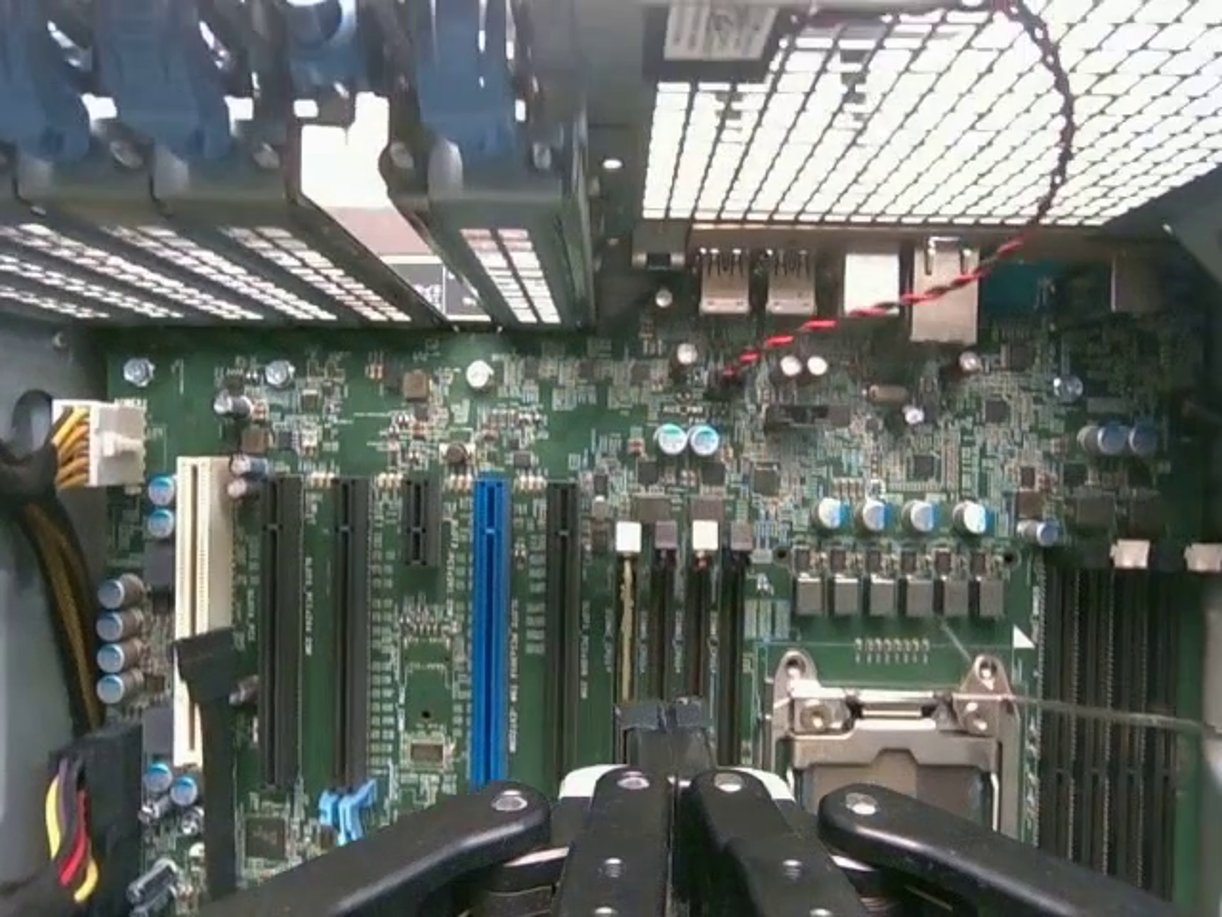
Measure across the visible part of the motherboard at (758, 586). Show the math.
True span ≈ 31.0 cm
Edges: (108, 598), (1182, 579)
Span in the image = √((1182 - 108)² + (598 - 579)²) = 1074 px
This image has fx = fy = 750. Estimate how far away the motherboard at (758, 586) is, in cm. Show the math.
Distance = focal length · true span / span in the image = 750 · 31.0 / 1074 = 21.6 cm
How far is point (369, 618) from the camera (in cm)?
21.8
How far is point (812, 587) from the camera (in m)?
0.21
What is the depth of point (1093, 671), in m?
0.21
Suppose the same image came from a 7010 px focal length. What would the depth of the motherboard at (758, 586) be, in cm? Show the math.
Distance = focal length · true span / span in the image = 7010 · 31.0 / 1074 = 202.3 cm
